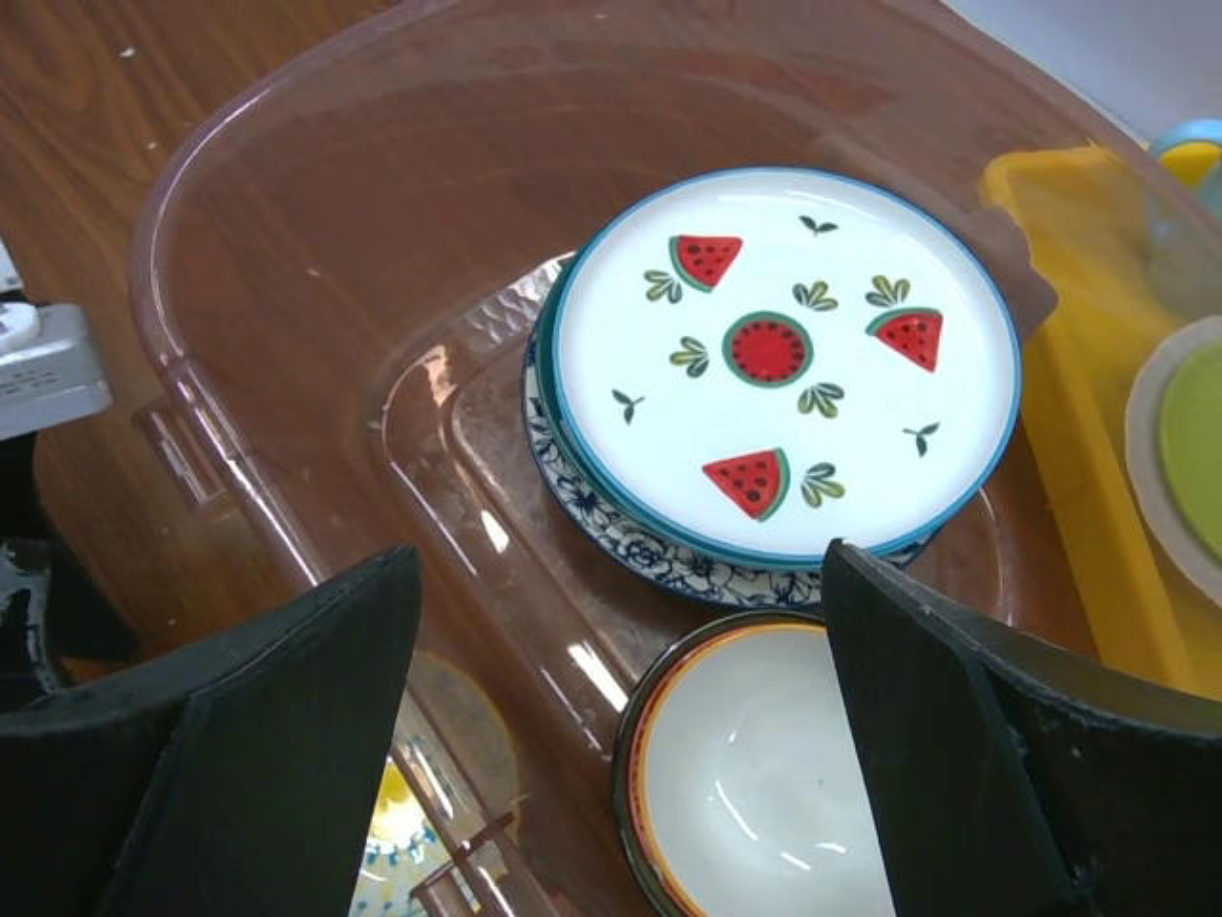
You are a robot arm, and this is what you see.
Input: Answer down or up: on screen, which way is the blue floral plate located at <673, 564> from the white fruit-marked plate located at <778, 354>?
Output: down
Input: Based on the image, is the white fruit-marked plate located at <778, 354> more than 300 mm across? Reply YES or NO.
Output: NO
